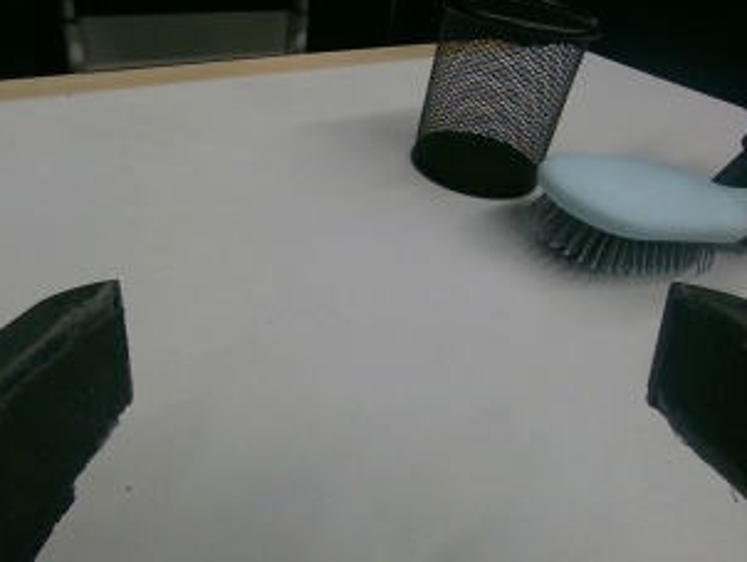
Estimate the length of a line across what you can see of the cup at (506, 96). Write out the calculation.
Actual size ≈ 7.5 cm
Edges: (431, 81), (562, 108)
Size in pixels = √((562 − 431)² + (108 − 81)²) = 134 px
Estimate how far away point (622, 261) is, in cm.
27.3
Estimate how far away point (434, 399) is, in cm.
19.2
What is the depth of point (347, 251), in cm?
25.9
